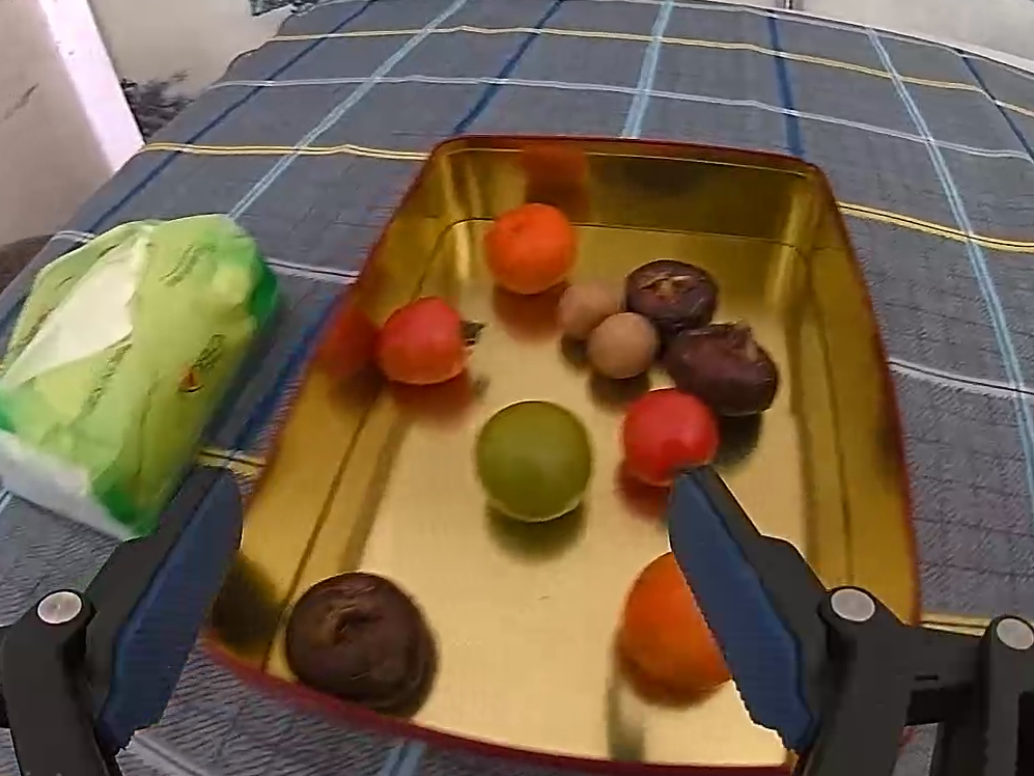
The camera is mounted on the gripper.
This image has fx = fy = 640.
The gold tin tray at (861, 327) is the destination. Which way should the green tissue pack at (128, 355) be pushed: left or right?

right

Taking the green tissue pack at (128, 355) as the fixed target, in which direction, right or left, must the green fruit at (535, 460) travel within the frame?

left

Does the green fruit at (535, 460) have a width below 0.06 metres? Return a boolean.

True

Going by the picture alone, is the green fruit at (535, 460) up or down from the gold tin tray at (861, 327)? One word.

down

